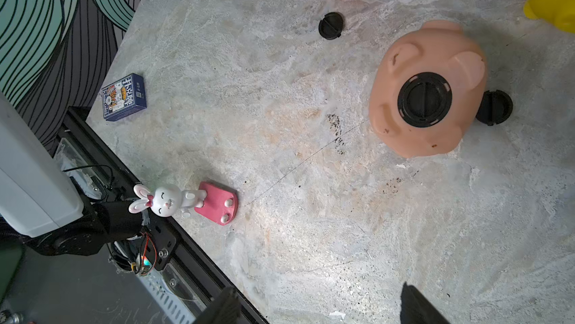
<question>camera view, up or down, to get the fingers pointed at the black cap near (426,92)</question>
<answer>up</answer>
